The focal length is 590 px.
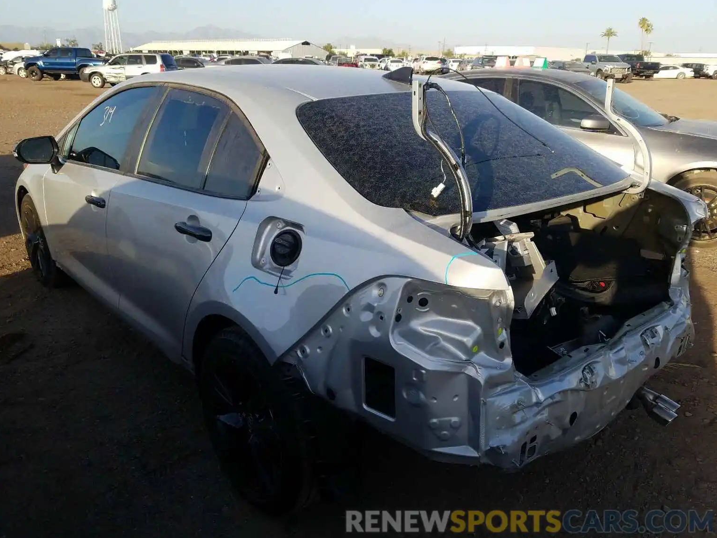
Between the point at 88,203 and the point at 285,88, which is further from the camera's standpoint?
the point at 88,203

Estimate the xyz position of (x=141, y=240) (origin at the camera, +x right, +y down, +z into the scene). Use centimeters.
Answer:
(-109, -15, 296)

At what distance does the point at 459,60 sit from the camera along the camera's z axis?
4499 centimetres

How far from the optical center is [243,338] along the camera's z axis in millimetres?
2411

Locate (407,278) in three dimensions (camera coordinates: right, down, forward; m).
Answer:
(0.16, 0.03, 1.90)

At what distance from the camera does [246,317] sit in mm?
2338

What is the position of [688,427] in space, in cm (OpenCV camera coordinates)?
(177, 85, 318)

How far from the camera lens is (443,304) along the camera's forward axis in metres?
1.92

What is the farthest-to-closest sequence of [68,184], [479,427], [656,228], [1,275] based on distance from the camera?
1. [1,275]
2. [68,184]
3. [656,228]
4. [479,427]

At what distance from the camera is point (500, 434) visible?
1911mm

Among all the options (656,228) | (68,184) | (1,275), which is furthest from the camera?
(1,275)

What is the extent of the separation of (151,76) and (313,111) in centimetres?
145

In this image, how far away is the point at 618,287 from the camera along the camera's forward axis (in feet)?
10.1

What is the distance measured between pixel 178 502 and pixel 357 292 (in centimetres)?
139

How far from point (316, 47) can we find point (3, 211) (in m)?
73.4

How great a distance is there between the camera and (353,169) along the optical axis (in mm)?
2300

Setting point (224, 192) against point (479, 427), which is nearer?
point (479, 427)

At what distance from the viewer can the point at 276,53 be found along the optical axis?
6073cm

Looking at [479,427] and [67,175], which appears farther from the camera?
[67,175]

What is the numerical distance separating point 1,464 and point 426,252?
7.75ft

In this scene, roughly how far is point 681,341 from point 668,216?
691 millimetres

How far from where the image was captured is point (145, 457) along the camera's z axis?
2.89 metres

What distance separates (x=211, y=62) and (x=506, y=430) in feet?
122
